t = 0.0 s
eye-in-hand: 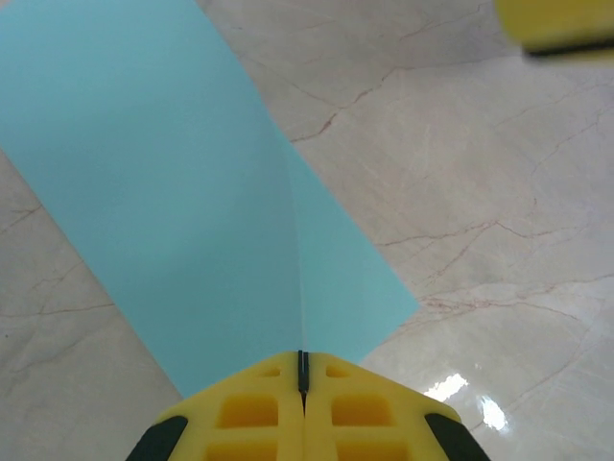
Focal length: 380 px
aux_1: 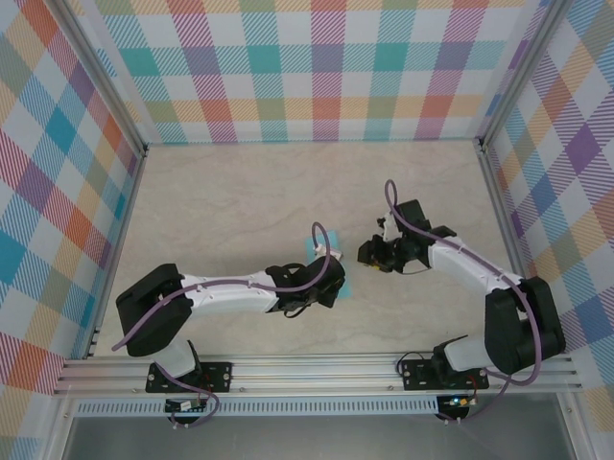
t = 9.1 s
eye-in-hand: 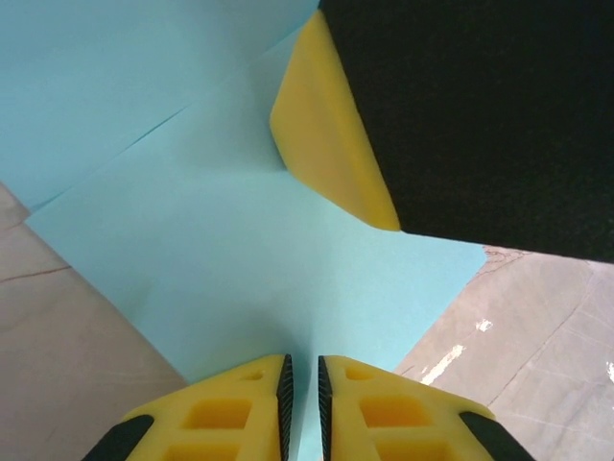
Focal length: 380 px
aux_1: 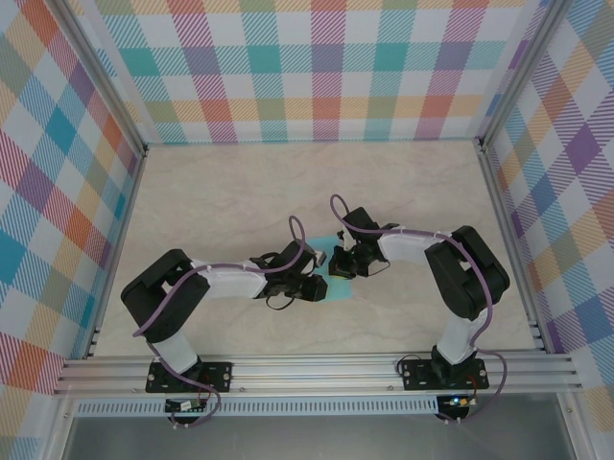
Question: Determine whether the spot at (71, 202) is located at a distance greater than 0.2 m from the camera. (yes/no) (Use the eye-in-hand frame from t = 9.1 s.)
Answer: No.

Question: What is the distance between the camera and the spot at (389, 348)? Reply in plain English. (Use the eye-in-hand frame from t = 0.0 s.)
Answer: Somewhere near 0.155 m.

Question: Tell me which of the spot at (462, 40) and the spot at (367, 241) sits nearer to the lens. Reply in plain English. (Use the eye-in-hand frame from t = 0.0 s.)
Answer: That would be the spot at (367, 241).

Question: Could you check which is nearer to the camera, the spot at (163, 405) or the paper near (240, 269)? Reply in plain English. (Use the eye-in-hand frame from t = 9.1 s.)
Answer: The spot at (163, 405) is the nearer one.

